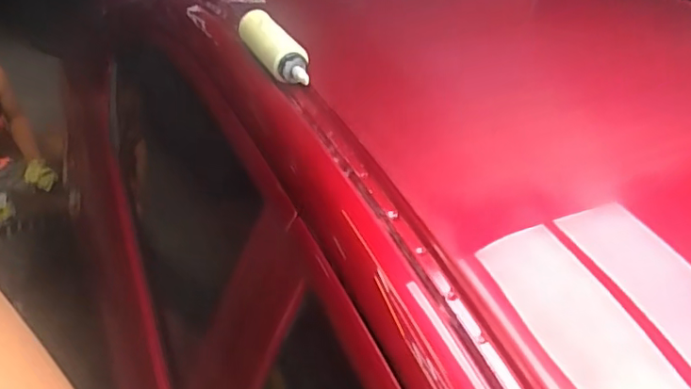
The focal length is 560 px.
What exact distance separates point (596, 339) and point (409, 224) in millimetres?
742

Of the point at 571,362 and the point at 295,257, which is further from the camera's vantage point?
the point at 571,362

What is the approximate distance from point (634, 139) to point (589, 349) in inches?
23.04

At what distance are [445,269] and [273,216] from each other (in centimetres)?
22.8

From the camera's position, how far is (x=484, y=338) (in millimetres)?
496

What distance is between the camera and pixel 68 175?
262.6 centimetres

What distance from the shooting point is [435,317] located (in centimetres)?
52.2

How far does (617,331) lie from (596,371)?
3.81 inches

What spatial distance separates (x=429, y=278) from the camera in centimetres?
54.2

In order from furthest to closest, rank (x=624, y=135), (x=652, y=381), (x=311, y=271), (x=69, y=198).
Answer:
1. (x=69, y=198)
2. (x=652, y=381)
3. (x=624, y=135)
4. (x=311, y=271)

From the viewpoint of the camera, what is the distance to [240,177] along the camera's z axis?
2.030 metres

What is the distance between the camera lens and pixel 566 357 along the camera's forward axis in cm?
113.8

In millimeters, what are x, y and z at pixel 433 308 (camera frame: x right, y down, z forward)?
(81, 106, 525)

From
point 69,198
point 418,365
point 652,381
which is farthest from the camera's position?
point 69,198

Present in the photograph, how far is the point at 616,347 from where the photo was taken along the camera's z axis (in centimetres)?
113.2

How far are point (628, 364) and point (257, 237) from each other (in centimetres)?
83.9

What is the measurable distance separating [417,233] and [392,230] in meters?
0.027

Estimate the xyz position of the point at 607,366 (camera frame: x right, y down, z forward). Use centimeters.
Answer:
(50.5, 33.4, 111.3)

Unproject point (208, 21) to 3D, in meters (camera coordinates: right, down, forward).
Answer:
(-0.272, -0.344, 1.114)

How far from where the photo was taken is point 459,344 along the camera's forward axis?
504 mm

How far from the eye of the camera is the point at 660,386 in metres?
1.119

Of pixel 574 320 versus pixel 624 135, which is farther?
pixel 574 320

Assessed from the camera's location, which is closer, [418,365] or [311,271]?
[418,365]
